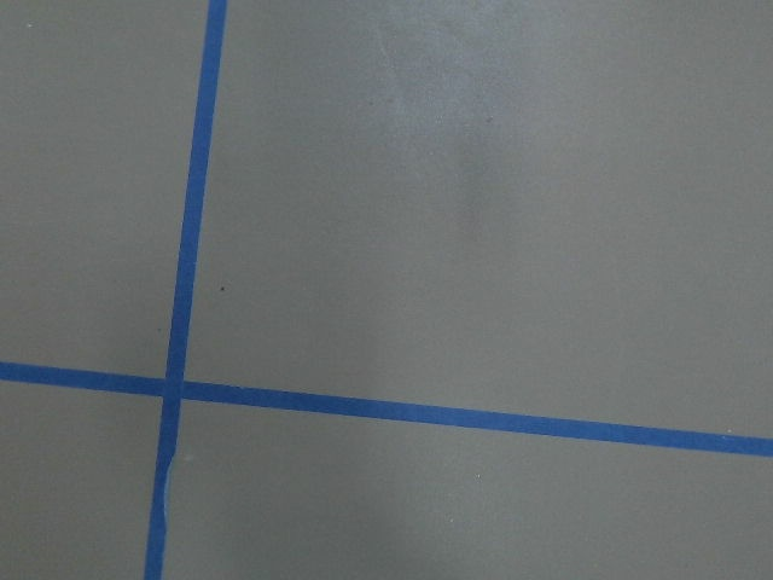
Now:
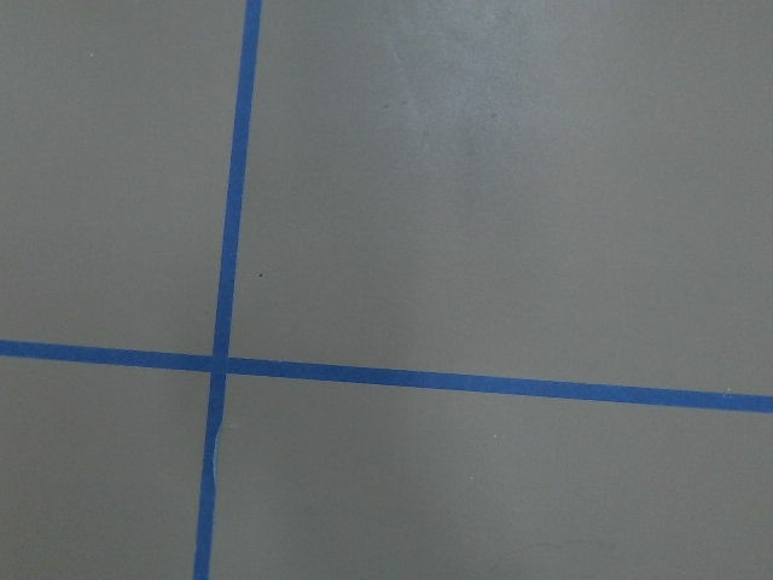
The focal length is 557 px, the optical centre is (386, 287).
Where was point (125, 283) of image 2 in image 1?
[66, 293]
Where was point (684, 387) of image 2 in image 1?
[683, 426]
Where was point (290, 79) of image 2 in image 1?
[262, 67]
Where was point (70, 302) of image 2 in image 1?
[2, 313]
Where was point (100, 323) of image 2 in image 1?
[37, 338]
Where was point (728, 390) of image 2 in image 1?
[729, 431]
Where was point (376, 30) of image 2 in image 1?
[361, 17]
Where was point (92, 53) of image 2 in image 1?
[33, 27]
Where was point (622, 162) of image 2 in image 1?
[628, 178]
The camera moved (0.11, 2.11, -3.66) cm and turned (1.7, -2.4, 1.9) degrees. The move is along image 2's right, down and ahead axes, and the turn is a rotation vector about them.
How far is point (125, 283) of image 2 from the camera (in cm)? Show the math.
Same point in image 1: (66, 293)
Lens distortion: small
With the camera's turn undone = (66, 293) rotated by (-1.7, 2.4, -1.9) degrees = (97, 319)
Shift in y = 319 - 283 = 36 px
Pixels from centre = 319 - 287 = 32 px
Depth = (focal length * move down - pixels from centre * move ahead) / shift = (557 * 2.11 - 32 * (-3.66)) / 36 = (1175.27 - (-117.12)) / 36 = 1292.39 / 36 = 35.9 cm
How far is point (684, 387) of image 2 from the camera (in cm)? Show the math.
Same point in image 1: (683, 426)
Lens distortion: small
With the camera's turn undone = (683, 426) rotated by (-1.7, 2.4, -1.9) degrees = (721, 437)
Shift in y = 437 - 387 = 50 px
Pixels from centre = 437 - 287 = 150 px
Depth = (focal length * move down - pixels from centre * move ahead) / shift = (557 * 2.11 - 150 * (-3.66)) / 50 = (1175.27 - (-549)) / 50 = 1724.27 / 50 = 34.5 cm
